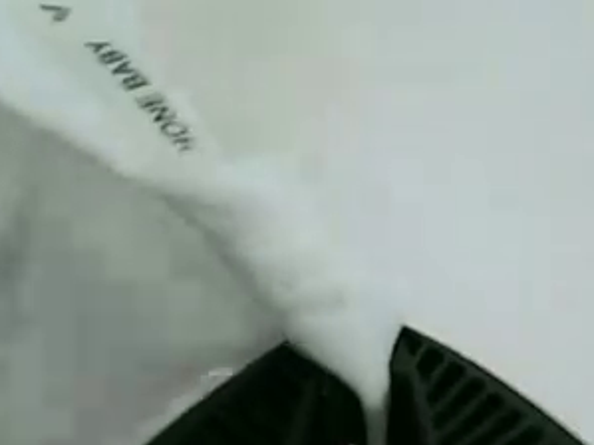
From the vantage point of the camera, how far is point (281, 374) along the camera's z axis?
12.3 centimetres

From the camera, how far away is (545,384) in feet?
0.624

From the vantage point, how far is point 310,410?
0.383 feet

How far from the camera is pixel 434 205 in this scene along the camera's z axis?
19.1 centimetres

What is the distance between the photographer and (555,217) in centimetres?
18.4

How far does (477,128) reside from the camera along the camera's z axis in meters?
0.186

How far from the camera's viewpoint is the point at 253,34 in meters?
0.196

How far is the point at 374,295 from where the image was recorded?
19.7 cm

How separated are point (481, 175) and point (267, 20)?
0.057 meters

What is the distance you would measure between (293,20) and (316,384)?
0.096 meters

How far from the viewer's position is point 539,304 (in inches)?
7.40

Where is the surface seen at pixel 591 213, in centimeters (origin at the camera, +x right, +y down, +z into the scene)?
(6.1, -0.2, 18.2)

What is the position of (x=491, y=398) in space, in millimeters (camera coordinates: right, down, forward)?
(25, 23, 114)

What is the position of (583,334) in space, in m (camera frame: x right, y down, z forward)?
(0.061, 0.024, 0.186)
